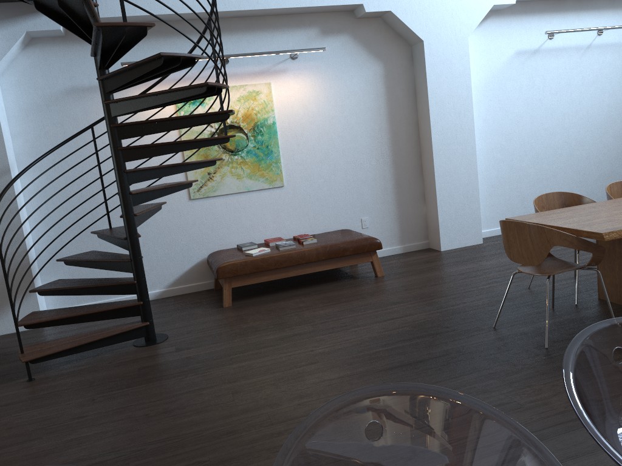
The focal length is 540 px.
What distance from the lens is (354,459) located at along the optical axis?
104 centimetres

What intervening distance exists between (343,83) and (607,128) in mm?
3989

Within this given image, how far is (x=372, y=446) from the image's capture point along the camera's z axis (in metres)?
1.06

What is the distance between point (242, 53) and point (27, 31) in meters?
2.08

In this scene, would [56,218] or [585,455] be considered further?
[56,218]

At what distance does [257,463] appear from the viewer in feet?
8.70

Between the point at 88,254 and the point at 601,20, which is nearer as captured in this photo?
the point at 88,254

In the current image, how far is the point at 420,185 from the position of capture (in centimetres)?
688

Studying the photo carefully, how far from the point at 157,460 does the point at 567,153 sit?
266 inches

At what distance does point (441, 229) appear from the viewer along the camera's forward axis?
670 centimetres

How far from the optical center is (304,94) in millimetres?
6311

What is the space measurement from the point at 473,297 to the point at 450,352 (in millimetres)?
1245

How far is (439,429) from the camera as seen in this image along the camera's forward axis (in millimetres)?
1062

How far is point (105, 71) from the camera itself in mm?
4298

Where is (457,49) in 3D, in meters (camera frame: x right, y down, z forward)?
(1.76, -2.21, 6.47)

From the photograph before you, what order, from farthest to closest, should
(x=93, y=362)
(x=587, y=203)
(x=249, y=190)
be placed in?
(x=249, y=190) → (x=587, y=203) → (x=93, y=362)

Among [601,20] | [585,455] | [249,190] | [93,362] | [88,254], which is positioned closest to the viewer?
[585,455]

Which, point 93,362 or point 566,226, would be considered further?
point 93,362

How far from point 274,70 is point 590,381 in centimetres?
555

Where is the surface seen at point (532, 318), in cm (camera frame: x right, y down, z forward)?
(169, 65, 412)

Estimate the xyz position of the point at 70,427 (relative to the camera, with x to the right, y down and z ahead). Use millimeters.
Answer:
(-1457, 1180, 3266)

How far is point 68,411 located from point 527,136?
20.8ft

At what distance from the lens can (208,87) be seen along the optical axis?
4.05m
